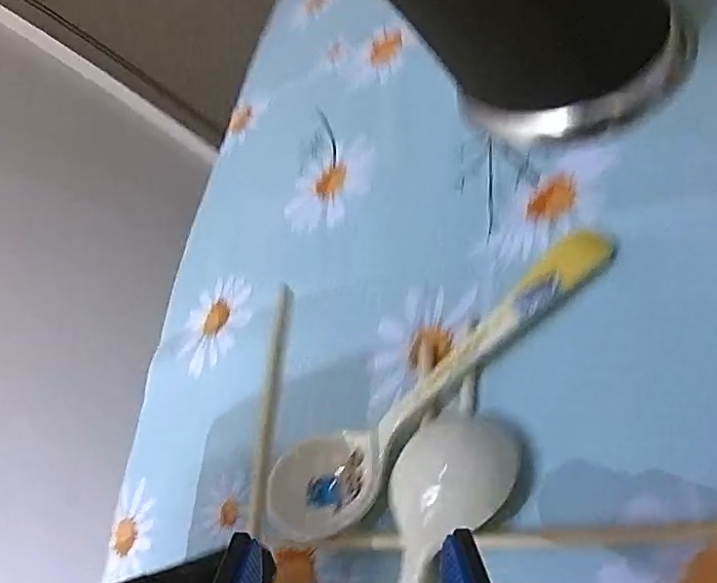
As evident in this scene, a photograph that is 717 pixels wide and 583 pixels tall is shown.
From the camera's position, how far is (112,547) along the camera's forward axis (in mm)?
302

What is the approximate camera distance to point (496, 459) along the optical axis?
0.18 m

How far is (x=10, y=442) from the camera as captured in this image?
1.16 meters

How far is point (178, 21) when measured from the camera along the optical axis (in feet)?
4.53

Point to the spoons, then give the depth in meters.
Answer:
(451,478), 0.179 meters

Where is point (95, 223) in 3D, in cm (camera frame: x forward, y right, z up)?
(147.3, -68.5, 20.0)

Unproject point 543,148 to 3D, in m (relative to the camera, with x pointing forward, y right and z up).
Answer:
(0.241, 0.077, 0.062)

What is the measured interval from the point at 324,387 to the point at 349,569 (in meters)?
0.08

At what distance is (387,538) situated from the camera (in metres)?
0.20

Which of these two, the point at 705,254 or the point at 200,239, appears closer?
the point at 705,254

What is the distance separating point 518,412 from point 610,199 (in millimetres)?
87

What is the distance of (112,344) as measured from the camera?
143.6cm

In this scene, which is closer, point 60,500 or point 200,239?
point 200,239

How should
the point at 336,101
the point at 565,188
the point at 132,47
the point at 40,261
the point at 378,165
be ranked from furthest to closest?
the point at 132,47
the point at 40,261
the point at 336,101
the point at 378,165
the point at 565,188

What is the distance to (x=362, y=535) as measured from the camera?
20.5 centimetres

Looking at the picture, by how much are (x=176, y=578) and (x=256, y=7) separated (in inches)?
56.55

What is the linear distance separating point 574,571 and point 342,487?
9.6cm

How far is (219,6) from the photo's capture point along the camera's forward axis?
134.2 cm
